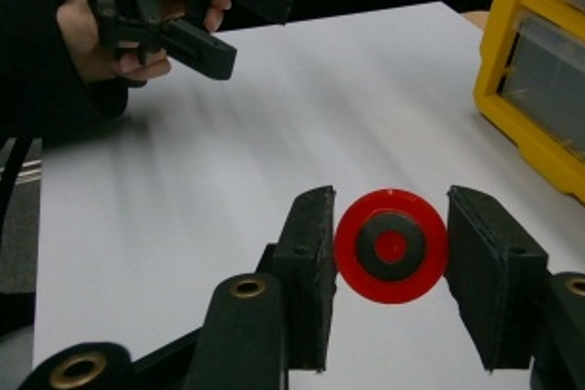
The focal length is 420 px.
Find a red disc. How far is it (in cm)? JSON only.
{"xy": [389, 199], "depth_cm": 9.3}
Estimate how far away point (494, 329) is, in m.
0.076
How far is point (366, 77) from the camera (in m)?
0.441
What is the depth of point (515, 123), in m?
0.355
